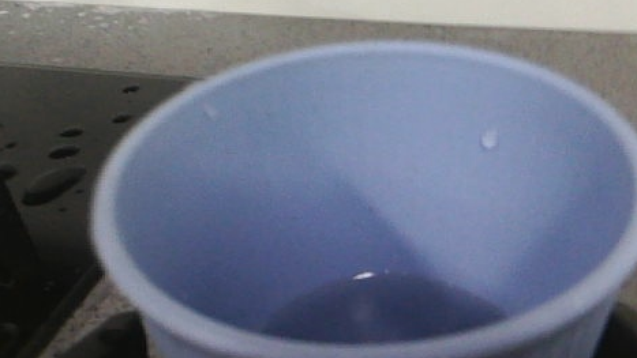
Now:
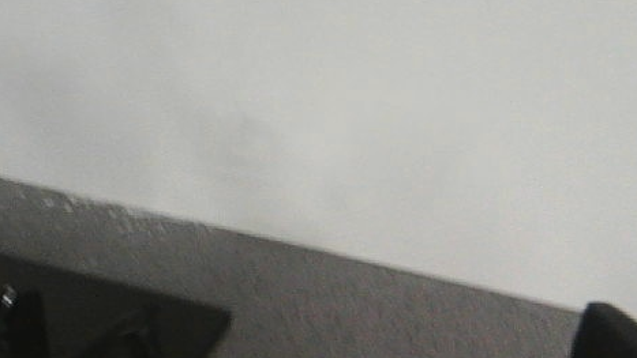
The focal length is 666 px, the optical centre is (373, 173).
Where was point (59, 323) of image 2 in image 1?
[14, 119]
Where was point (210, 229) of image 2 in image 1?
[206, 15]
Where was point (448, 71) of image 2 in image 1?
out of view
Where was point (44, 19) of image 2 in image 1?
out of view
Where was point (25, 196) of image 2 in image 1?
out of view
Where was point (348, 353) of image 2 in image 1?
hidden
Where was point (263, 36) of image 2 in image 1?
out of view
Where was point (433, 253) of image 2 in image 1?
[500, 0]
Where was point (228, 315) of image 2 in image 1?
hidden
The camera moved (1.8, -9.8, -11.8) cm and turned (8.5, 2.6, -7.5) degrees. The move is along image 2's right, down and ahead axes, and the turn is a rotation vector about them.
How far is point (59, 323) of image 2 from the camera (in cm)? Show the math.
In image 1: (14, 119)
Lens distortion: small
Without the rotation = (14, 119) rotated by (-8.5, -2.6, 7.5) degrees = (-20, 168)
Disparity in y = 168 - 323 = -155 px
Pixels from centre = 168 - 173 = -5 px
Depth = (focal length × move down - pixels from centre × move ahead) / disparity = (666 × (-9.8) - (-5) × (-11.8)) / (-155) = (-6526.8 - 59) / (-155) = -6585.8 / (-155) = 42.5 cm
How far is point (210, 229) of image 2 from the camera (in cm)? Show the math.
In image 1: (206, 15)
Lens distortion: small
Without the rotation = (206, 15) rotated by (-8.5, -2.6, 7.5) degrees = (194, 93)
Disparity in y = 93 - 229 = -136 px
Pixels from centre = 93 - 173 = -80 px
Depth = (focal length × move down - pixels from centre × move ahead) / disparity = (666 × (-9.8) - (-80) × (-11.8)) / (-136) = (-6526.8 - 944) / (-136) = -7470.8 / (-136) = 54.9 cm
